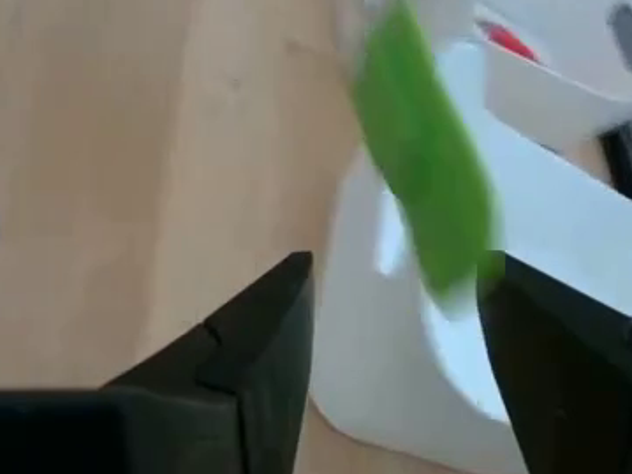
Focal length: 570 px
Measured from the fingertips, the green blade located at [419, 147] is 2.6 centimeters away.
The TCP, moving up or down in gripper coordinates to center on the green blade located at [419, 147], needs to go 2.1 centimeters up.
